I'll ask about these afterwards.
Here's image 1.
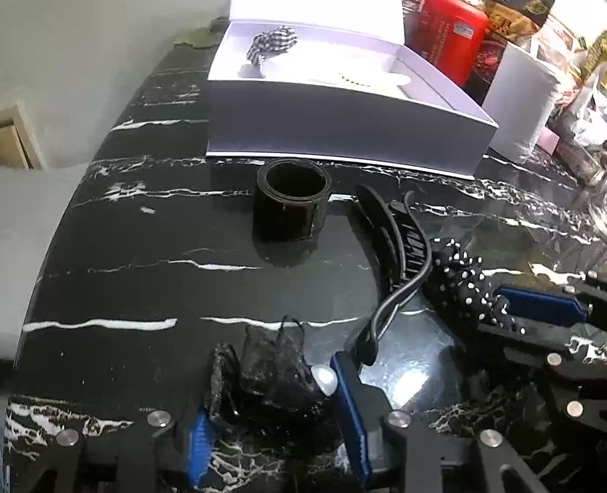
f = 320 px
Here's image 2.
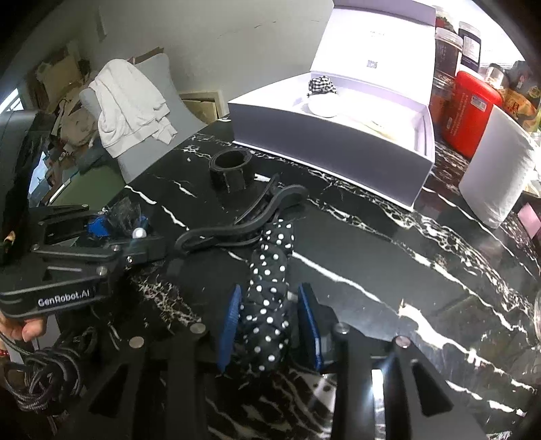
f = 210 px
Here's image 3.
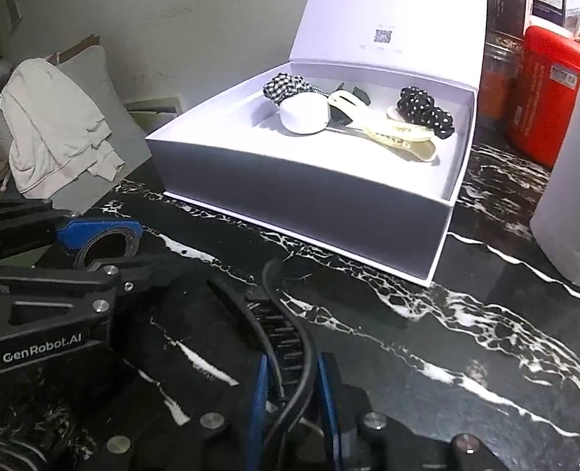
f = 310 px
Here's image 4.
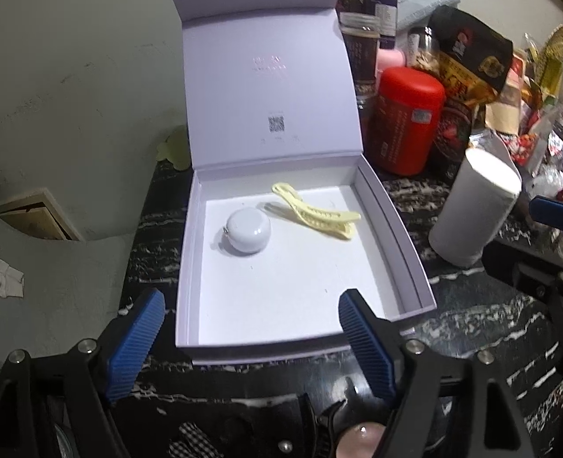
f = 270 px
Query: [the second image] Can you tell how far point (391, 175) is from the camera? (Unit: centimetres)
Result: about 15.5cm
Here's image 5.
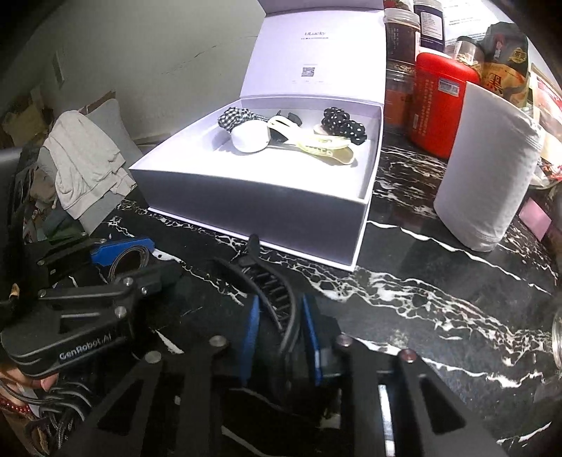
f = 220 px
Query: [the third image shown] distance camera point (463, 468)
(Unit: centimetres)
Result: about 4.6cm
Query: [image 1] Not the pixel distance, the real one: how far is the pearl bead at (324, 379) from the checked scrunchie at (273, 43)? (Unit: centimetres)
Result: about 29.5cm
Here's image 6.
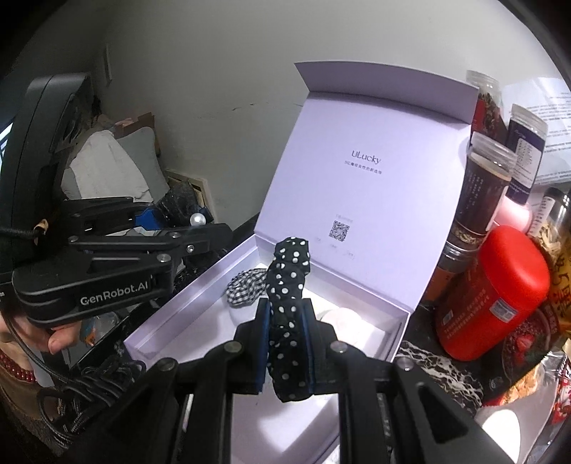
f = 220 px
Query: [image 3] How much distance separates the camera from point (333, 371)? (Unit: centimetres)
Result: about 9.5cm
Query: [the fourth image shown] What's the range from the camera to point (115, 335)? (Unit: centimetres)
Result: about 7.2cm
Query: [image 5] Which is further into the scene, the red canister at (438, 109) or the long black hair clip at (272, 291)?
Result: the red canister
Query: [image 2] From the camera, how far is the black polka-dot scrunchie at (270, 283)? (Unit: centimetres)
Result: about 11.2cm
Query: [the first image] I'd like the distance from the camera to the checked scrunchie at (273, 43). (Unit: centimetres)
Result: about 26.1cm
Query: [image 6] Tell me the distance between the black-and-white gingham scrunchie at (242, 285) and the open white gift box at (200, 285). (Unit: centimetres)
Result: about 5.8cm
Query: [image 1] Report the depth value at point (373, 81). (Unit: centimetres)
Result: about 30.7cm
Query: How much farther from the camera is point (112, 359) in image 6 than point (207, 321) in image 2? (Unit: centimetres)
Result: 12.8cm
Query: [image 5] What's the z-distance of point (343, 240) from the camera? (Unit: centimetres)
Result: about 12.5cm
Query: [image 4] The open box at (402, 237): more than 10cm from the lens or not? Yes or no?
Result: yes
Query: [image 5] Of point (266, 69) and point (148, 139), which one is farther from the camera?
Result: point (148, 139)
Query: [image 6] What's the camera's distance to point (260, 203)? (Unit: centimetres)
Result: about 65.9cm
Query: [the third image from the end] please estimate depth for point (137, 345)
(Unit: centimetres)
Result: about 7.9cm
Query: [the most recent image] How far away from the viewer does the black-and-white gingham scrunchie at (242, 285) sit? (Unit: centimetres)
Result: about 23.3cm
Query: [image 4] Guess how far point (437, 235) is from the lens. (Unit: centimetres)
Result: about 29.5cm
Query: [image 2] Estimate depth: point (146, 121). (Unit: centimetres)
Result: about 64.0cm
